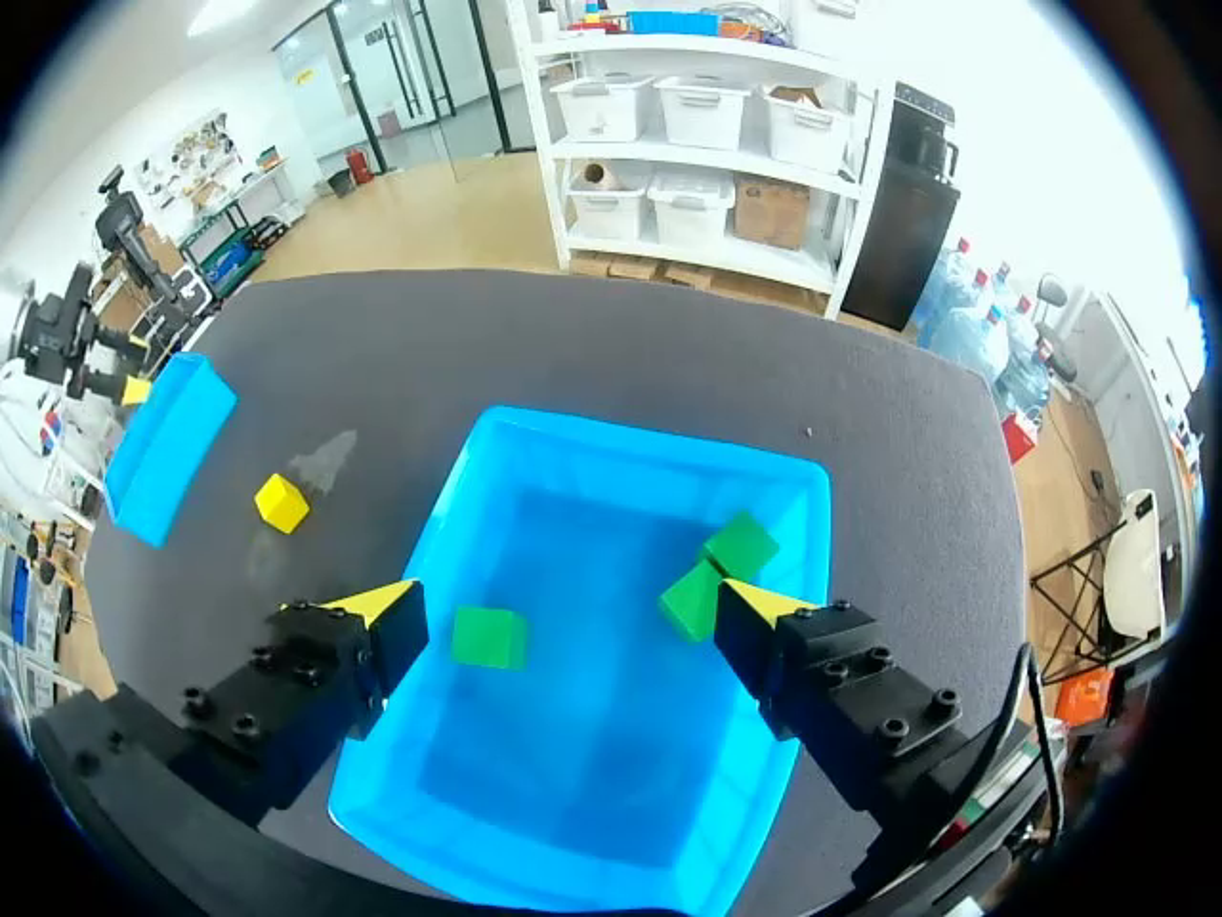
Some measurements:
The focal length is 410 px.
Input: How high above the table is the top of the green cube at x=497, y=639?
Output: 3.6 centimeters
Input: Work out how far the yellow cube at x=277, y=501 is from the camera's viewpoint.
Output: 23.6 centimeters
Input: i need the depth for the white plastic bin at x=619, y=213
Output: 127.8 centimeters
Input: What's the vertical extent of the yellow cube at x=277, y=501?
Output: 3.0 centimeters
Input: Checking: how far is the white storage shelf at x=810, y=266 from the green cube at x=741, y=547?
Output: 145.2 centimeters
